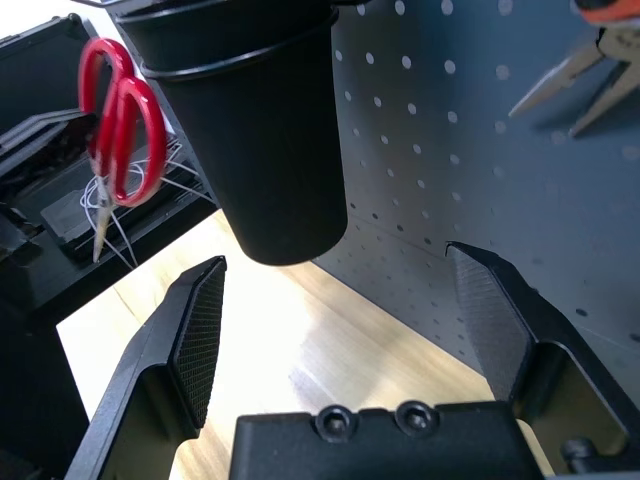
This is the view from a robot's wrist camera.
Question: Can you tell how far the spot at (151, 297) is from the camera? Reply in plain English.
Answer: That's 42.3 cm.

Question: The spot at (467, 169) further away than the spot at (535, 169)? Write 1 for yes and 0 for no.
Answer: 1

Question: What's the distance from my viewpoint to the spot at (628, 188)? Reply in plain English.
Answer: The depth is 14.3 cm.

